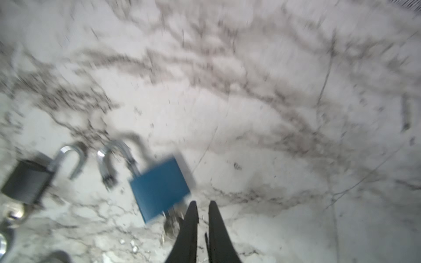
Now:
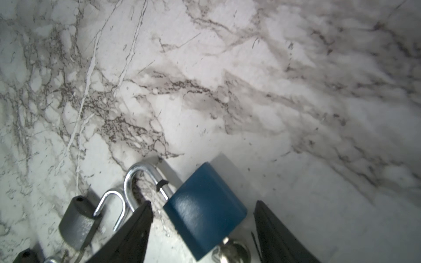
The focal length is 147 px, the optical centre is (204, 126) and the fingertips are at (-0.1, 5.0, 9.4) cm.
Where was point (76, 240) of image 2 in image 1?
[28, 194]
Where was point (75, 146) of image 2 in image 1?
[5, 124]
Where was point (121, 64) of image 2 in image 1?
[54, 48]
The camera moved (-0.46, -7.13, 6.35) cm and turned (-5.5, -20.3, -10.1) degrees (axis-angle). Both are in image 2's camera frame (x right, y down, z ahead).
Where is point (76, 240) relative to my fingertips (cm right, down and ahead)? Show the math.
Same point in image 1: (28, 194)
Lens distortion: small
Without the rotation = (28, 194) rotated by (5.5, 20.3, 10.1) degrees = (117, 143)
Disparity in y = 143 − 240 = -97 px
Pixels from centre = 143 − 126 = 17 px
Depth = (focal length × move down − pixels from centre × move ahead) / disparity = (147 × (-7.13) − 17 × 6.35) / (-97) = (-1048.11 − 107.95) / (-97) = -1156.06 / (-97) = 11.9 cm
Right of the camera ≈ -10.3 cm
Down from the camera ≈ 8.6 cm
From the fingertips = (right, down, depth) − fingertips = (-10.3, 8.6, 11.9) − (-0.1, 5.0, 9.4) = (-10.2, 3.6, 2.5) cm
Would the fingertips close on that exact spot? no
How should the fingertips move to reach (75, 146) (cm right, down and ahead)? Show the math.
Same point in image 1: (5, 124)
Lens distortion: small
Without the rotation = (5, 124) rotated by (5.5, 20.3, 10.1) degrees = (109, 91)
Disparity in y = 91 − 146 = -55 px
Pixels from centre = 91 − 126 = -35 px
Depth = (focal length × move down − pixels from centre × move ahead) / disparity = (147 × (-7.13) − (-35) × 6.35) / (-55) = (-1048.11 − (-222.25)) / (-55) = -825.86 / (-55) = 15.0 cm
Right of the camera = (x − centre x) × depth / focal length = (75 − 204) × 15.0 / 147 = -13.2 cm
Down from the camera = (y − centre y) × depth / focal length = (146 − 126) × 15.0 / 147 = 2.0 cm
From the fingertips = (right, down, depth) − fingertips = (-13.2, 2.0, 15.0) − (-0.1, 5.0, 9.4) = (-13.1, -3.0, 5.6) cm
Would the fingertips close on that exact spot? no
